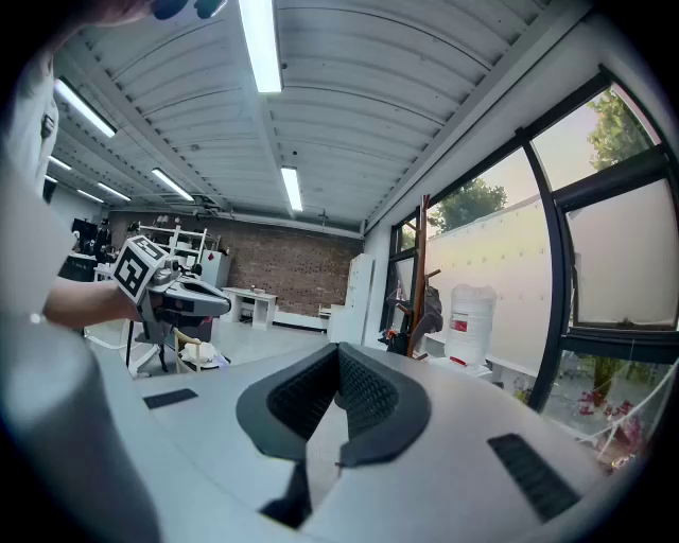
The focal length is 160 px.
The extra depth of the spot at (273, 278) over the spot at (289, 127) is 2.44m.
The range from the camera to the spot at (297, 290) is 3.99m.
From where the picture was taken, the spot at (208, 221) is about 3.76m away.
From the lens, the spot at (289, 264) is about 4.01m away.
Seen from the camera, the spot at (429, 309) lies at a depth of 0.60m.
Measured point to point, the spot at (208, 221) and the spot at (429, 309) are 5.43m apart.
